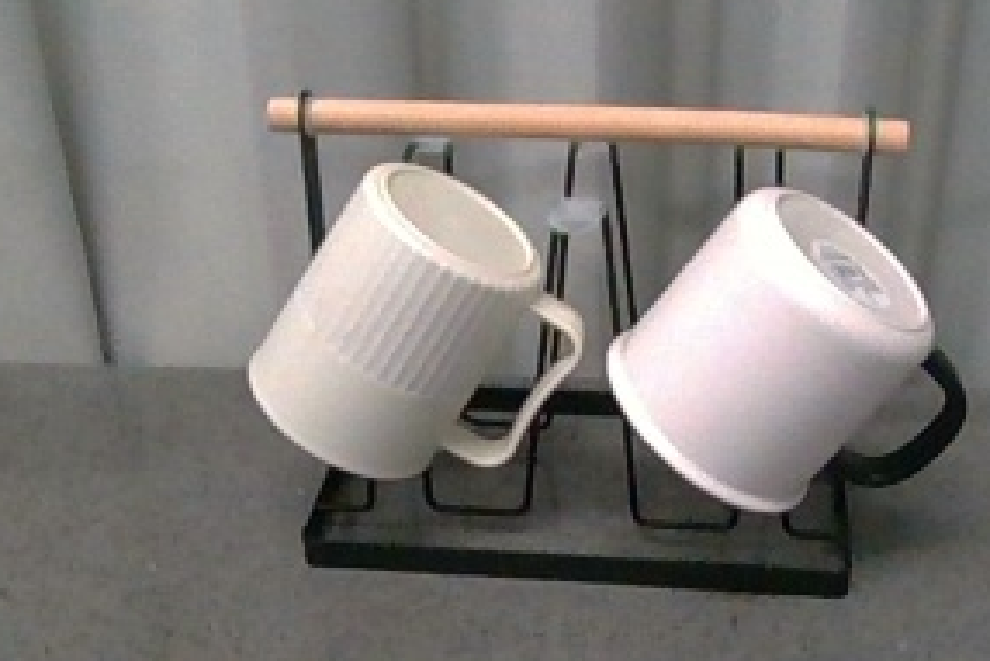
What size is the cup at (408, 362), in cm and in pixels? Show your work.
Physical size ≈ 11.5 cm
Edges: (341, 465), (508, 214)
Apparent size = √((508 − 341)² + (465 − 214)²) = 301 px
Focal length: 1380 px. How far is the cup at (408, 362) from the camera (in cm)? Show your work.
Depth = focal length × physical size / apparent size = 1380 × 11.5 / 301 = 52.7 cm
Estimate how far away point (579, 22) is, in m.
0.622
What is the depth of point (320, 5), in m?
0.622
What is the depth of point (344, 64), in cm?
63.9
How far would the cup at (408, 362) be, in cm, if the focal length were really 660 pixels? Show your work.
Depth = focal length × physical size / apparent size = 660 × 11.5 / 301 = 25.2 cm
